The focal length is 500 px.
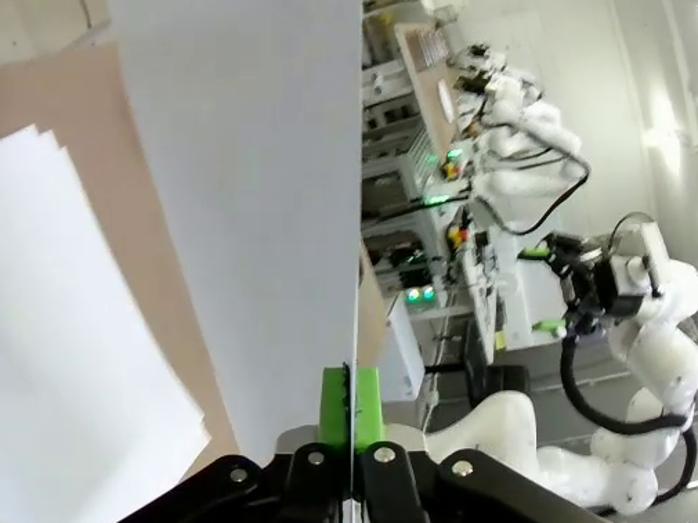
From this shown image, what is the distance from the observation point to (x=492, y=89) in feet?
6.44

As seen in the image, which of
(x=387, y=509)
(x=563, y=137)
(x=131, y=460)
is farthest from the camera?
(x=563, y=137)

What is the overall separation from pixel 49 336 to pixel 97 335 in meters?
0.05

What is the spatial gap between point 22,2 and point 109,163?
4.181 ft

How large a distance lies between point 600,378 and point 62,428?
4.11 metres

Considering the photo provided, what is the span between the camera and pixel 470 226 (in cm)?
232.9

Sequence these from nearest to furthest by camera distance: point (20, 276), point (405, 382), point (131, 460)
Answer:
point (20, 276) < point (131, 460) < point (405, 382)

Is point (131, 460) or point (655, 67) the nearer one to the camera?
point (131, 460)

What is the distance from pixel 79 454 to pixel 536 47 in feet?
16.60

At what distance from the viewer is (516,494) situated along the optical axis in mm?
90

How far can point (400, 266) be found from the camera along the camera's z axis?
233.6cm

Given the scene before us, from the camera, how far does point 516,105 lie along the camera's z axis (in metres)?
1.97

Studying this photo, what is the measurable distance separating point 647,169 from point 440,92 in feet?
11.39

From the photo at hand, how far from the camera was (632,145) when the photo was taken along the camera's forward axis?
4424mm

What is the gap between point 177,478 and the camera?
0.39m

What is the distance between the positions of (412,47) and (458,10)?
264.1 centimetres

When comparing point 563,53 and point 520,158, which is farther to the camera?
point 563,53

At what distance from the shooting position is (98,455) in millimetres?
323

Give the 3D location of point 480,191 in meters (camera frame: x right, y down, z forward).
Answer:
(0.579, -0.305, 2.128)

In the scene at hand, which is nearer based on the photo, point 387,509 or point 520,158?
point 387,509

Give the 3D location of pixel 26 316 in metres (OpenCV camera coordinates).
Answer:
(-0.222, 0.039, 0.293)

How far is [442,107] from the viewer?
7.321 ft

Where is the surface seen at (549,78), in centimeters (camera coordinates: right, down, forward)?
(199.9, -180.2, 445.0)
